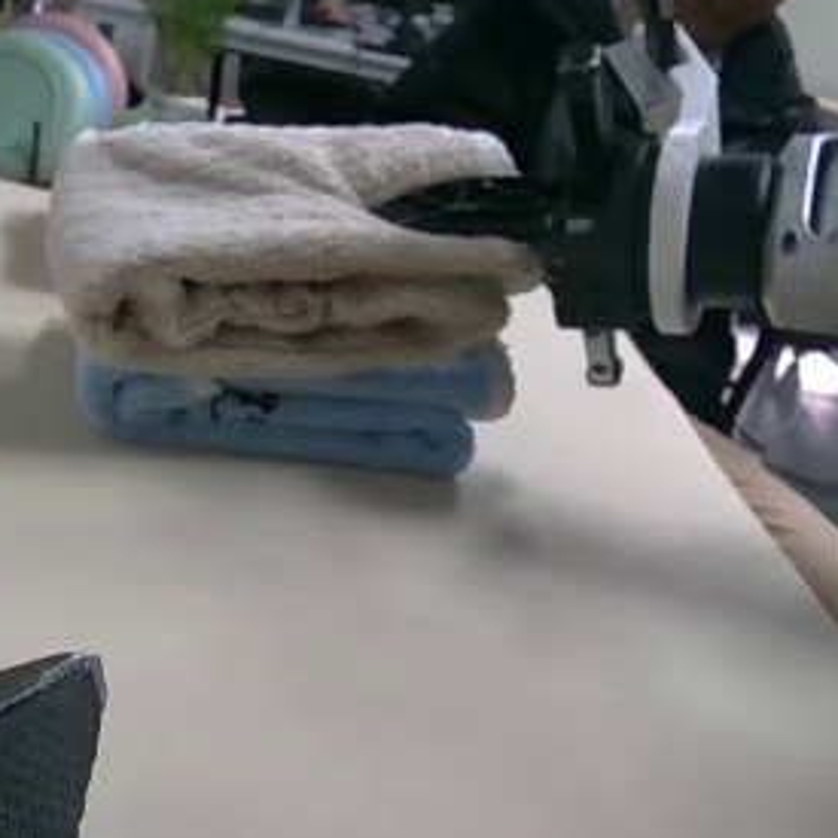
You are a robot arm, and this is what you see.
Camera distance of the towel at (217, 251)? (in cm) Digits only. 37.4
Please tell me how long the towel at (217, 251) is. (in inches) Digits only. 6.1
